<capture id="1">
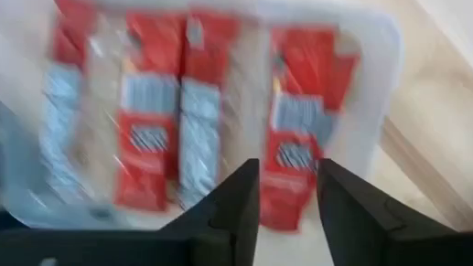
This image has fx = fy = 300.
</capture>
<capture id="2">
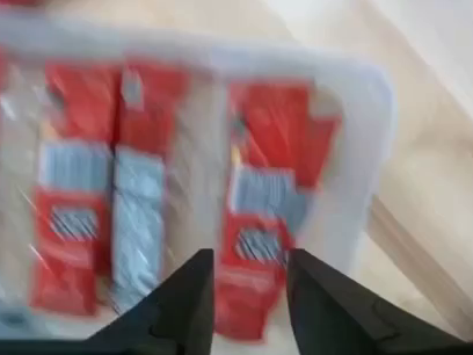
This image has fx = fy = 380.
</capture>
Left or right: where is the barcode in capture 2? left
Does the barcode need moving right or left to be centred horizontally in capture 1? right
